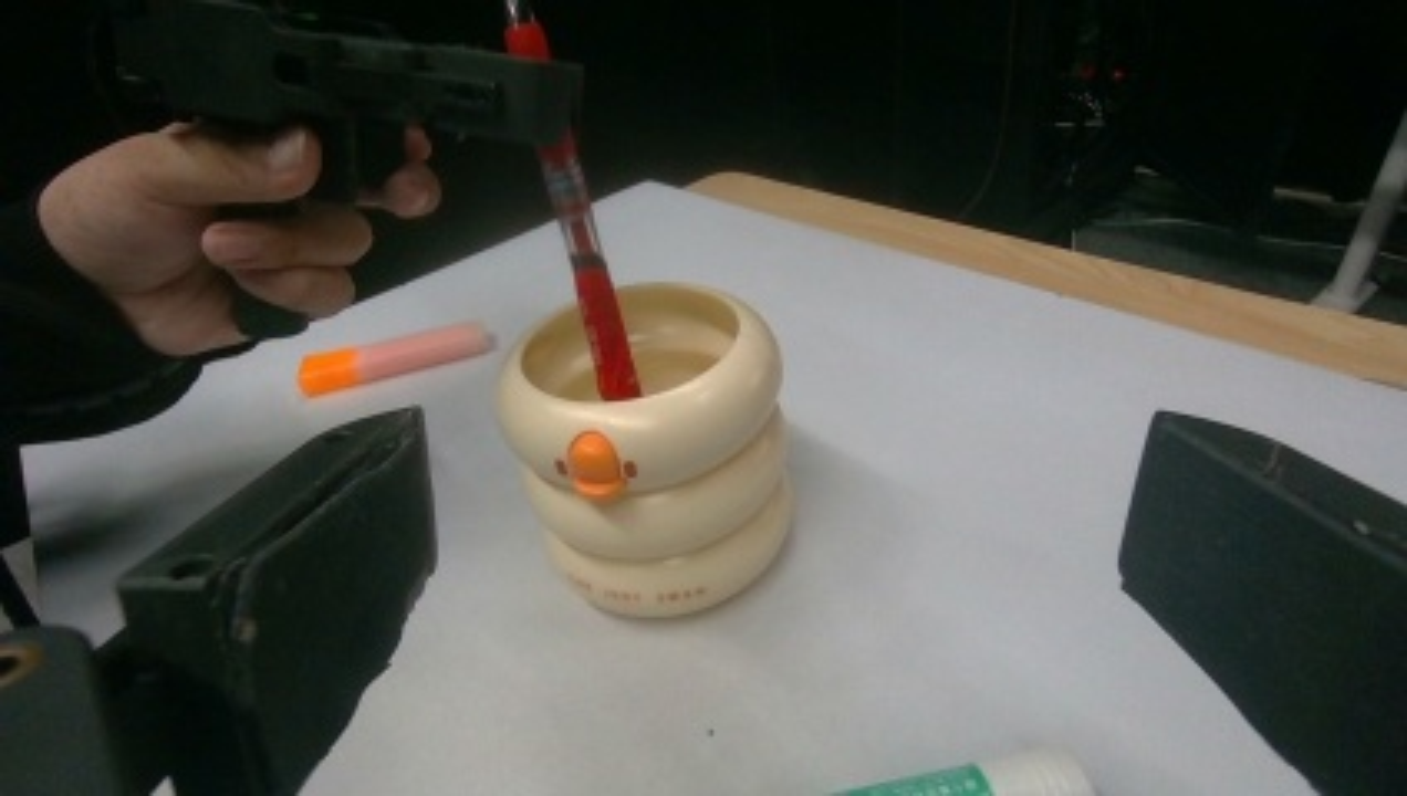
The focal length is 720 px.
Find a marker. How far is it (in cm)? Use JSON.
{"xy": [340, 369], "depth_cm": 44.2}
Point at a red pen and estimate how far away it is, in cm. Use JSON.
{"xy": [525, 38], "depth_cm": 20.8}
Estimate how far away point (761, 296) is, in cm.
47.1
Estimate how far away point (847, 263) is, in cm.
49.2
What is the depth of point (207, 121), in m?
0.220
